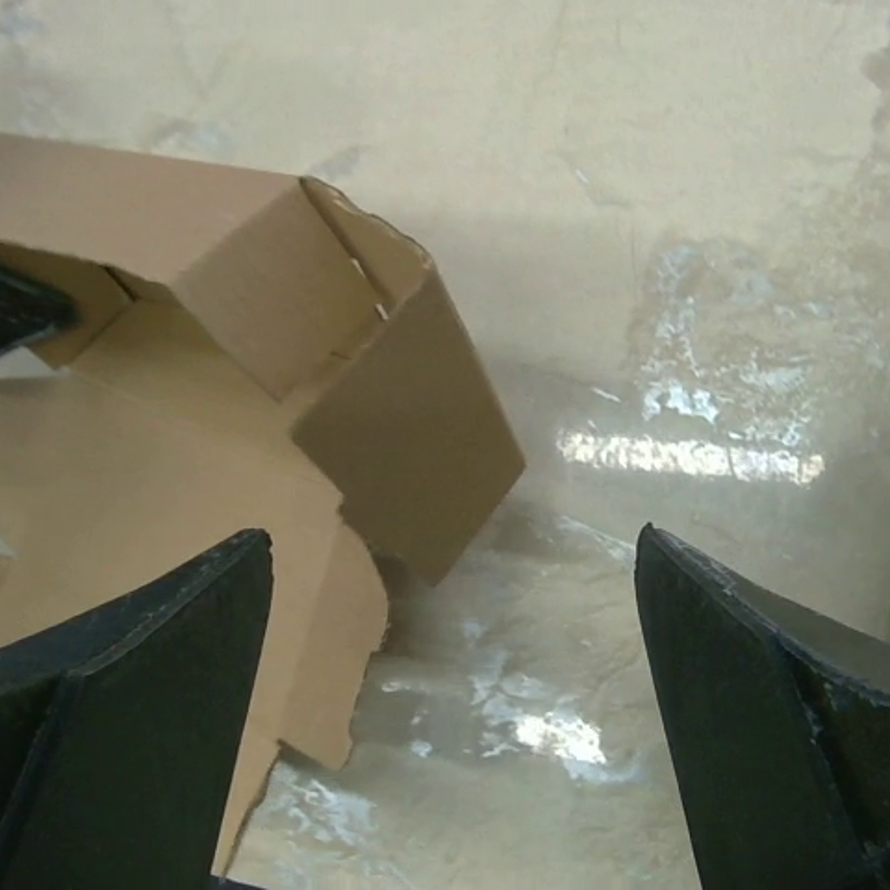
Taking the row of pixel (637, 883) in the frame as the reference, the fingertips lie above it.
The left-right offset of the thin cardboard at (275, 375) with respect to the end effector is 4.5 cm to the left.
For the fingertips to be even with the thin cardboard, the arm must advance 5.2 cm.
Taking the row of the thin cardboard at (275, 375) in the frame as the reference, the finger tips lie below it.
